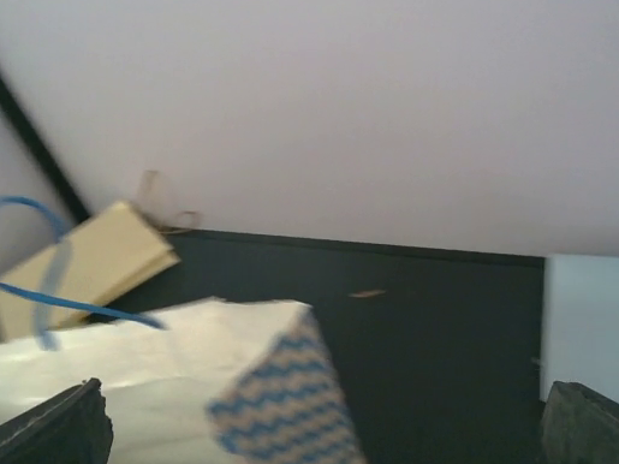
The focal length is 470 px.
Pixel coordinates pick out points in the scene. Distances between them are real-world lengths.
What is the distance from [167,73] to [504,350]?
1.841 feet

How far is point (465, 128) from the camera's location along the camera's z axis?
548mm

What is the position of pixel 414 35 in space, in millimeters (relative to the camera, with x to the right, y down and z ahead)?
(111, -209, 503)

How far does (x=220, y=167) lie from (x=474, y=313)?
43.0cm

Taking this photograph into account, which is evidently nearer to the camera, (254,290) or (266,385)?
(266,385)

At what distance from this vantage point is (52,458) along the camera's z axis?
0.076 meters

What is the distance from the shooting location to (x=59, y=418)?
7.8 centimetres

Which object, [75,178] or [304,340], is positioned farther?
[75,178]

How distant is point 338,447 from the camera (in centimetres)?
31.8

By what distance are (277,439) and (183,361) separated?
0.269ft

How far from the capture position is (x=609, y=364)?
447 mm

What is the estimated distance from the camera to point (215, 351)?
0.292m

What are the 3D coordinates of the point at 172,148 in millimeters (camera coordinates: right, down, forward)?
(-218, -132, 752)

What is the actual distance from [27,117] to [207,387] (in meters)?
0.757

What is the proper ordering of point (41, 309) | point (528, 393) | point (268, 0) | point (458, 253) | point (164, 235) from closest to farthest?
point (528, 393), point (268, 0), point (458, 253), point (41, 309), point (164, 235)

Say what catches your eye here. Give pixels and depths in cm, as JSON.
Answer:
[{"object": "bag", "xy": [174, 412], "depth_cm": 31.4}]

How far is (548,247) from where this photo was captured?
0.606 m

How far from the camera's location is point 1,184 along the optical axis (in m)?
0.828
